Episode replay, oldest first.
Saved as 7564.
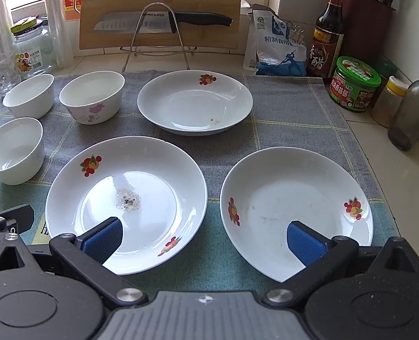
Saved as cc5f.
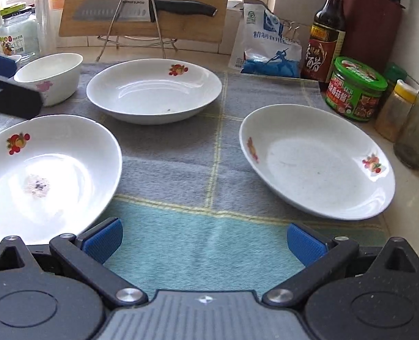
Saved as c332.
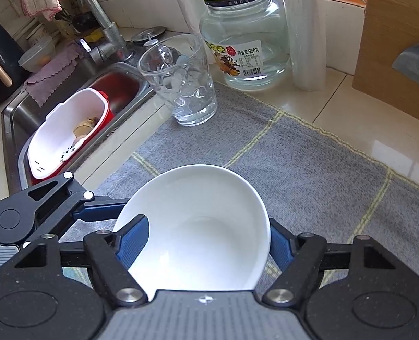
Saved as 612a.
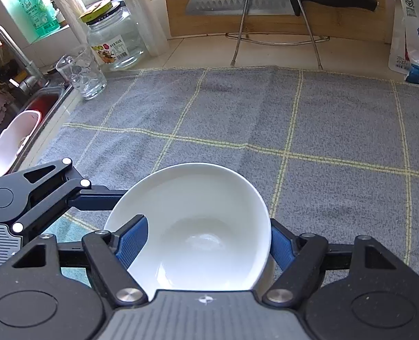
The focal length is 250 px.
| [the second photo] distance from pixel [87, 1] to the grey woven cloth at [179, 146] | 411 millimeters |
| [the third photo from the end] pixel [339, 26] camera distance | 368 millimeters |
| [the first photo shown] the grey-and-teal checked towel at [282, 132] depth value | 393 millimeters |
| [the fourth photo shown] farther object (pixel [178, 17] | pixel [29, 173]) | Pixel [178, 17] |
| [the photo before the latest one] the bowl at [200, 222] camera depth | 157 millimeters |
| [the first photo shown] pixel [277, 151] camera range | 318 millimeters |
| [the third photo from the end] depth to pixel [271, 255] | 195 millimeters |
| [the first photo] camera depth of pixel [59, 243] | 77 millimeters |
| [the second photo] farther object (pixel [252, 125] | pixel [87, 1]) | Pixel [87, 1] |
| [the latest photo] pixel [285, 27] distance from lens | 327 millimeters |
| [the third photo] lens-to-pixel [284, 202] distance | 234 millimeters |
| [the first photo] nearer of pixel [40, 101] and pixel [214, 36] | Pixel [40, 101] |
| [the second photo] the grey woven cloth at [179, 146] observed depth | 280 millimeters |
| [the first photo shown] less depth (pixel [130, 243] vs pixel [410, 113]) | Pixel [130, 243] |
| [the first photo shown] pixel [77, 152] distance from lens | 342 millimeters |
